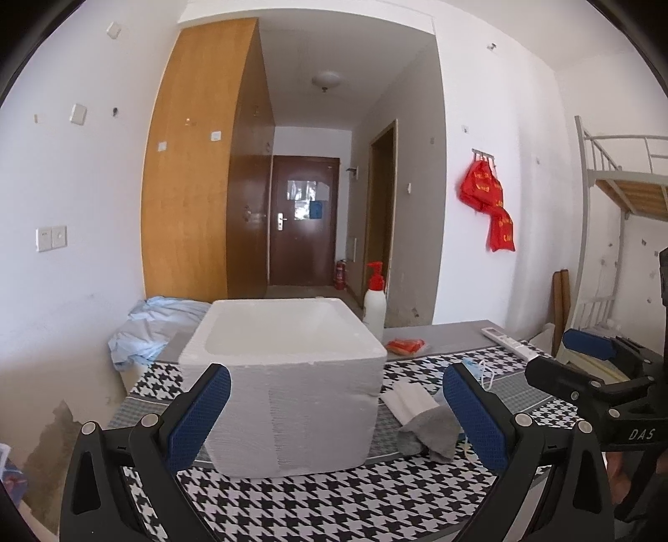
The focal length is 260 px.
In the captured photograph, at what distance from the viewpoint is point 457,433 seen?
10.50 inches

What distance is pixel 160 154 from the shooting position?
43.67 inches

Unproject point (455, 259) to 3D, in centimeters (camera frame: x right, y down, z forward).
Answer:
(74.8, -19.2, 147.8)

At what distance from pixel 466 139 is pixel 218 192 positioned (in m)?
1.558

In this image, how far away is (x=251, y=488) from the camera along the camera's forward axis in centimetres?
20.9

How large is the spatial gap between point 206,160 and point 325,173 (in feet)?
8.986

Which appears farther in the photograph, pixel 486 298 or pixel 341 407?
pixel 486 298

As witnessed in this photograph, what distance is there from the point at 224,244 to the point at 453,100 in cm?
170.7

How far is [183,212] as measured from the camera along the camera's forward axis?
48.85 inches

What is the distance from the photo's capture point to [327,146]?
3548mm

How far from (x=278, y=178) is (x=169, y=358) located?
11.946 feet

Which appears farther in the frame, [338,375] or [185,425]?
[338,375]

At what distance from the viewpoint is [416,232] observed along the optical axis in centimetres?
177.0

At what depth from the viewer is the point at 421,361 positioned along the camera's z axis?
505 millimetres

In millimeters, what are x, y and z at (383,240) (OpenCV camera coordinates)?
(553, -577, 2899)

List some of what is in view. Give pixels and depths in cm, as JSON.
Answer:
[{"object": "white foam box", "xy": [288, 388], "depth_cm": 19.7}, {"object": "bench", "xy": [317, 505], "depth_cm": 19.8}]

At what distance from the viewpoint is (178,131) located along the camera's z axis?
1095 mm

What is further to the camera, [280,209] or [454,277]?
[280,209]
